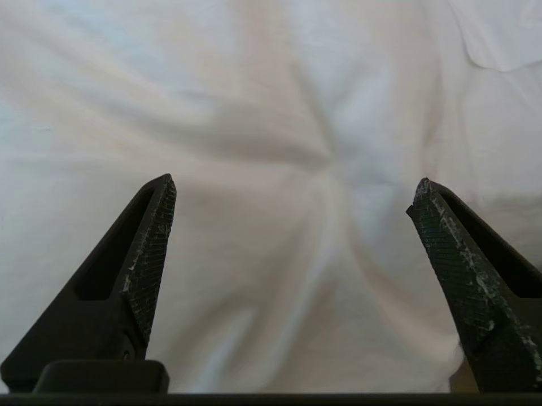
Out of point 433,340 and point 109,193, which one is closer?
point 109,193

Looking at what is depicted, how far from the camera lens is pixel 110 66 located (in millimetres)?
158

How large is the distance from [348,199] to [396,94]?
0.161 ft

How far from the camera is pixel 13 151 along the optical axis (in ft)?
0.52

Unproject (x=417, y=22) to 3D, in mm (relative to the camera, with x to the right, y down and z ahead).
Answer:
(64, -79, 158)

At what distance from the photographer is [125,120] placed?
0.504 feet

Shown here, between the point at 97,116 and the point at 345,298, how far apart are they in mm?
136

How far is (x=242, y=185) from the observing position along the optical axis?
0.15 m

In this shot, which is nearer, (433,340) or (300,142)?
(300,142)

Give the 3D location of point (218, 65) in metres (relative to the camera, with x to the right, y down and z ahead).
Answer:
(-0.022, -0.058, 0.152)

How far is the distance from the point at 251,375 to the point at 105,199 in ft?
0.34

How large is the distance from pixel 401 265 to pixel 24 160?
0.18 meters

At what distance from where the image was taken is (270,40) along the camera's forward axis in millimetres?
152

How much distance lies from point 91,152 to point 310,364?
140 mm

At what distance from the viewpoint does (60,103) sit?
15.9 centimetres

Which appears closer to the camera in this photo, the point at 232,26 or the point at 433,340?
the point at 232,26

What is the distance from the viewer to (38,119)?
0.523 feet

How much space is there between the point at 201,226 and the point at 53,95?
9.0 cm

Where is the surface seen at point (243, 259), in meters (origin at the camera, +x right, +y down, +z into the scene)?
(-0.012, 0.024, 0.154)

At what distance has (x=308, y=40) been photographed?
152mm

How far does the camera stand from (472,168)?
0.17 meters
